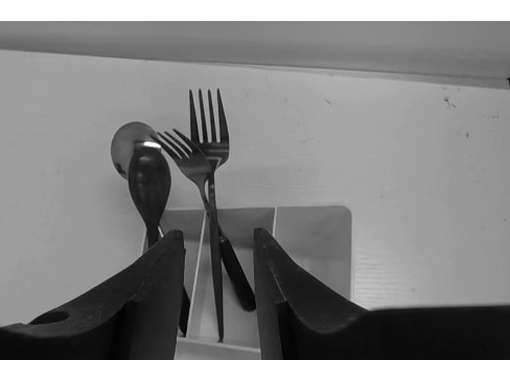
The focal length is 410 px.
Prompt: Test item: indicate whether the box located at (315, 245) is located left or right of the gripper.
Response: Right.

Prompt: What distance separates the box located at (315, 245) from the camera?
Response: Approximately 34.5 cm.

